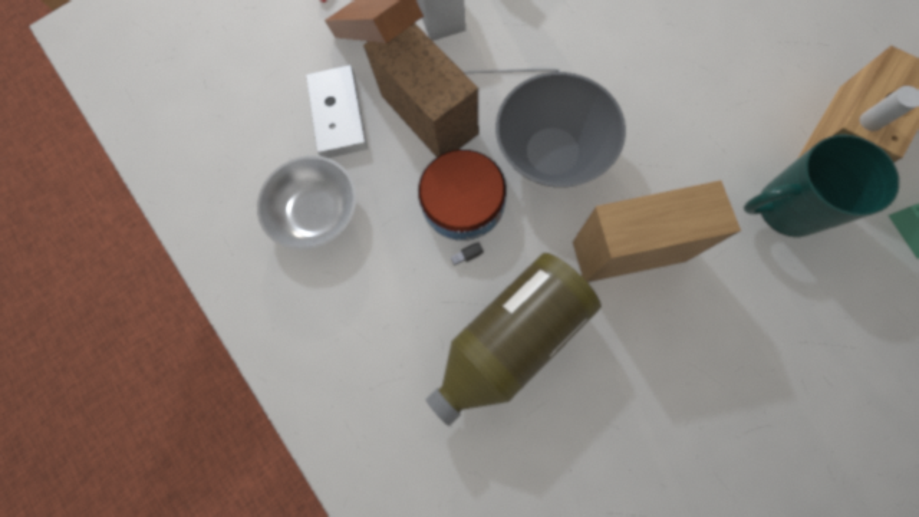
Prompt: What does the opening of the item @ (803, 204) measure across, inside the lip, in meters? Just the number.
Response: 0.069

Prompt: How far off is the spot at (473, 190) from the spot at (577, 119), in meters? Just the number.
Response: 0.137

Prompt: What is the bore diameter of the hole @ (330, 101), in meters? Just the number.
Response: 0.013

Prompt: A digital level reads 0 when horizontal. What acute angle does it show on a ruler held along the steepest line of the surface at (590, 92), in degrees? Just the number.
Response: 63

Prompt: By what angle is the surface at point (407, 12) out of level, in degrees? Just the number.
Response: 51

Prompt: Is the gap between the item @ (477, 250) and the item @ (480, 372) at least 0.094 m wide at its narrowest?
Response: no

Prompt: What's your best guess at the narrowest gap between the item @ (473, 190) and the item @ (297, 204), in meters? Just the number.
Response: 0.060

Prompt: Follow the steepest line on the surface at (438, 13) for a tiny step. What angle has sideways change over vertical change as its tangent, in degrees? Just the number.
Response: 0

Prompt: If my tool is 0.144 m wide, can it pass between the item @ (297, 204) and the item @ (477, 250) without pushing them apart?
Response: no

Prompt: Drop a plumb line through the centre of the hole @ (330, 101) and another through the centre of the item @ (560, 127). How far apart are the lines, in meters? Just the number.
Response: 0.240

